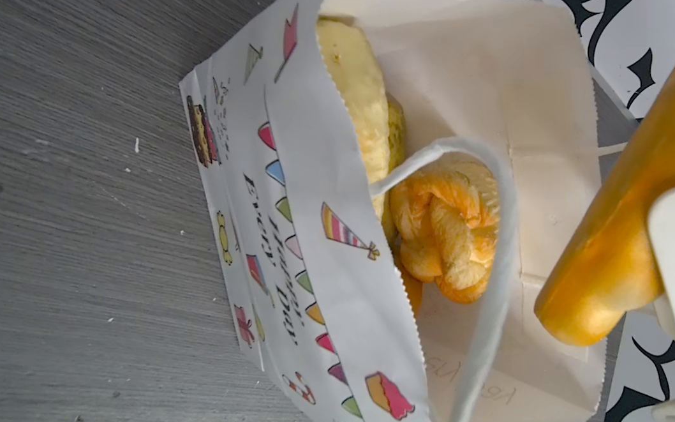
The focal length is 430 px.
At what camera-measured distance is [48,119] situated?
12.93 inches

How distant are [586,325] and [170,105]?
12.80 inches

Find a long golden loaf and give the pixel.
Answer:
[671,162]

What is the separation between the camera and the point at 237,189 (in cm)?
25.5

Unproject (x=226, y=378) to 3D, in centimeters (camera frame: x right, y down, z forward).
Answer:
(-8.9, 13.3, 39.5)

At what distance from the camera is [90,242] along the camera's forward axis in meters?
0.344

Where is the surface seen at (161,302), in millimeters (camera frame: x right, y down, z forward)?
(-128, 65, 367)

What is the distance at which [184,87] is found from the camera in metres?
0.349

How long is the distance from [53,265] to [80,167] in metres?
0.063

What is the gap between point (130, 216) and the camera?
35.4cm

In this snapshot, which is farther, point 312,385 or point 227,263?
point 227,263

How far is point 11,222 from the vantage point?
324mm

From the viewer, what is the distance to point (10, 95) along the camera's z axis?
0.319 metres

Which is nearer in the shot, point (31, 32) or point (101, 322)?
point (31, 32)

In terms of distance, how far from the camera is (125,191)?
1.151ft

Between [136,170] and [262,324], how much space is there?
0.475 ft

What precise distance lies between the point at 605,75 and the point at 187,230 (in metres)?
0.692
